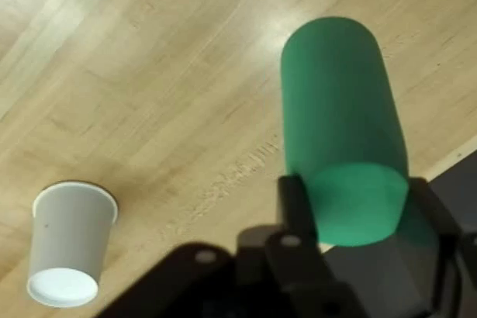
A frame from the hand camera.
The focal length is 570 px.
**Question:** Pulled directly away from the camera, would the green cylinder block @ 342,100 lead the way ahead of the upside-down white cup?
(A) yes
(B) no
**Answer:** B

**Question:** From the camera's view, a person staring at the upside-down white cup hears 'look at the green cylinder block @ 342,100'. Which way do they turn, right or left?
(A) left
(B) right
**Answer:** B

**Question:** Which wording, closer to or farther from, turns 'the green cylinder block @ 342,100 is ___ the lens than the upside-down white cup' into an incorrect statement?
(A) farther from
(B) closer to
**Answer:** A

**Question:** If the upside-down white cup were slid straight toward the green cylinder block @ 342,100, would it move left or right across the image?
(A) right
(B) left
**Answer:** A

